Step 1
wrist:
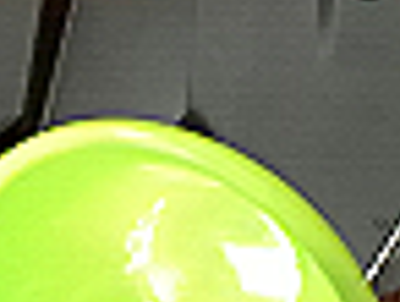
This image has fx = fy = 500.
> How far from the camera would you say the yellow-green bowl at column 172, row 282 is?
About 163 millimeters from the camera.
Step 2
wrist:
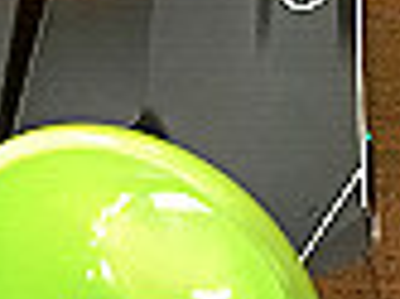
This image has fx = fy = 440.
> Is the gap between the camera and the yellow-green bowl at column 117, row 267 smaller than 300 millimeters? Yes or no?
Yes.
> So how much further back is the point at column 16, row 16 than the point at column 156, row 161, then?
The gap is 465 millimeters.
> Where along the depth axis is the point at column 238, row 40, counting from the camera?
Around 466 millimeters.
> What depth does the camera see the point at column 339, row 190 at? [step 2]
Maybe 400 millimeters.
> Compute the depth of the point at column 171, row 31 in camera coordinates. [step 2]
I'd say 495 millimeters.
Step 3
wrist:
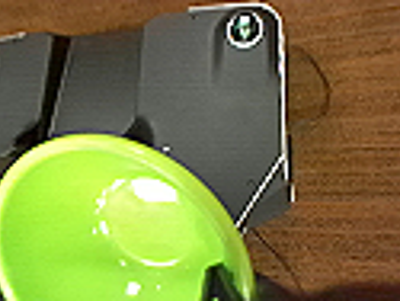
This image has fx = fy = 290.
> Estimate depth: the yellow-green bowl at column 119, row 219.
Around 161 millimeters.
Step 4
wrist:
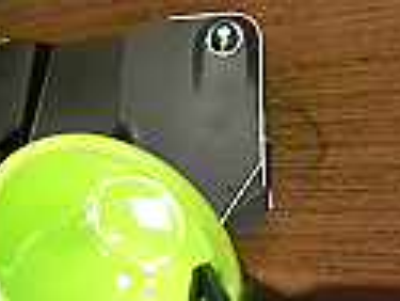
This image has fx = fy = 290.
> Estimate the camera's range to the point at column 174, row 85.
Approximately 468 millimeters.
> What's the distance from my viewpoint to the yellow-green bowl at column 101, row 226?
167 millimeters.
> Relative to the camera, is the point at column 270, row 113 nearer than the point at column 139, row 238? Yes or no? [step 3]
No.
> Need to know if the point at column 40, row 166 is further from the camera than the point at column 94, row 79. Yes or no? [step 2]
No.
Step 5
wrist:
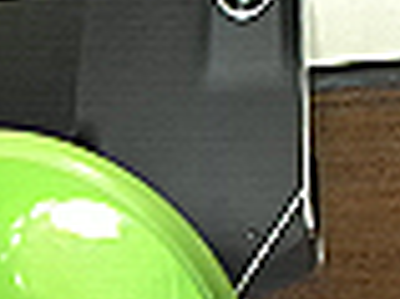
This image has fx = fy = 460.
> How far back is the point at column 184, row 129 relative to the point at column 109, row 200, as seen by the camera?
Something like 310 millimeters.
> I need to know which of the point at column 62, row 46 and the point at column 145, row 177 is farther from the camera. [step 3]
It would be the point at column 62, row 46.
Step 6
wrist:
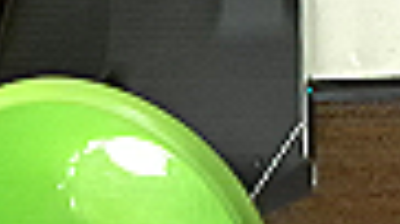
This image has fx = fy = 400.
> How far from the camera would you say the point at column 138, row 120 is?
Approximately 122 millimeters.
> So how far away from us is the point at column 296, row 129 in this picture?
I'd say 411 millimeters.
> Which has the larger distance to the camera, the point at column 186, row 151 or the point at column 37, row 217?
The point at column 37, row 217.
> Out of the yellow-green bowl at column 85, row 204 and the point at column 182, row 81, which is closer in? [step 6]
That would be the yellow-green bowl at column 85, row 204.
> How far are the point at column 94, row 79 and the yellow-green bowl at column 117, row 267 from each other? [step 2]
Approximately 428 millimeters.
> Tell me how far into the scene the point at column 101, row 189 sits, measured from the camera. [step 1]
Depth: 158 millimeters.
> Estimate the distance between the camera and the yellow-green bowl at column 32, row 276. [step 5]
I'd say 161 millimeters.
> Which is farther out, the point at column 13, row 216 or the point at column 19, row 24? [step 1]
The point at column 19, row 24 is deeper.
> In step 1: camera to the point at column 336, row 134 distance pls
Roughly 416 millimeters.
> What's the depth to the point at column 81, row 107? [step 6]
It's about 142 millimeters away.
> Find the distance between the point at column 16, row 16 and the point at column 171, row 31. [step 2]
225 millimeters or so.
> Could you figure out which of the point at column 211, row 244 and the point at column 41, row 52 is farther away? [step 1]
The point at column 41, row 52 is more distant.
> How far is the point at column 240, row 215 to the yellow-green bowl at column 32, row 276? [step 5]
Roughly 274 millimeters.
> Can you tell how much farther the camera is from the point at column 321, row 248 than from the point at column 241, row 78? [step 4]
Looks like 158 millimeters.
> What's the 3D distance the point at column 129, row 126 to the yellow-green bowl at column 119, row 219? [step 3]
Best guess: 327 millimeters.
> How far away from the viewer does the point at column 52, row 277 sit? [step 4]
That's 142 millimeters.
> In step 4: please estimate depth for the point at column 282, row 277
Maybe 601 millimeters.
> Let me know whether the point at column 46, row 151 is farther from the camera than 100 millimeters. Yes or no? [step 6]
Yes.
